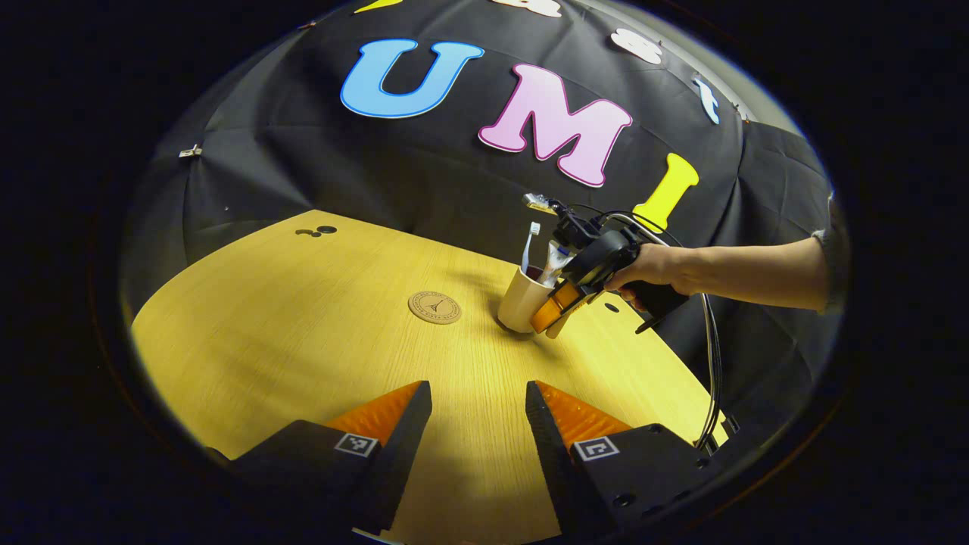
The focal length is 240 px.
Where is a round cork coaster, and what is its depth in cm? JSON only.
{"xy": [434, 307], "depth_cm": 38.6}
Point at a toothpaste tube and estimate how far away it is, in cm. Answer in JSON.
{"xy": [555, 262], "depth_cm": 34.7}
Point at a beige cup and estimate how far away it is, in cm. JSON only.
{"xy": [521, 303], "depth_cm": 36.8}
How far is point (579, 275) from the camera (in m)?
0.271
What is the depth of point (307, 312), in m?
0.259
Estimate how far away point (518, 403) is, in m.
0.254
